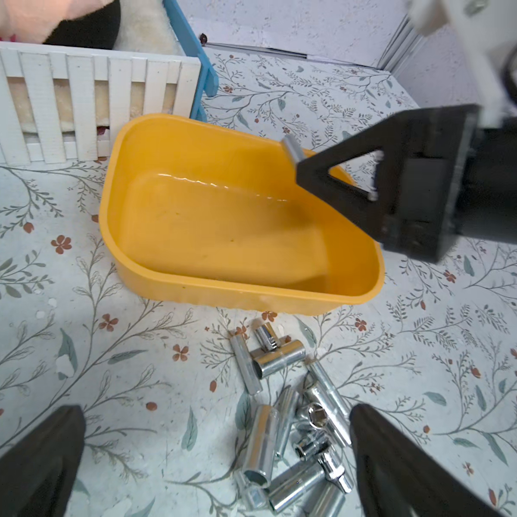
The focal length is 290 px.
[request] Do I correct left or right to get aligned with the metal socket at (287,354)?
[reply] right
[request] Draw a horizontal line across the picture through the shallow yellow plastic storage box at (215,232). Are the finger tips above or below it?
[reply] below
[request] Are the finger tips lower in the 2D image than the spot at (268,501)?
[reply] no
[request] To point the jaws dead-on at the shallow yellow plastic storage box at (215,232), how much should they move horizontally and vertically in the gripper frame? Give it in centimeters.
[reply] left: 1.0 cm, down: 2.6 cm
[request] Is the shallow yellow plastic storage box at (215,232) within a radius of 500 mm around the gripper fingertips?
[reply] yes
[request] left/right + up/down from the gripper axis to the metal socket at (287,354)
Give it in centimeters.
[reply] right: 5.4 cm, down: 9.5 cm
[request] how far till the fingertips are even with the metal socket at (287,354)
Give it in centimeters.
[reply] 12.4 cm
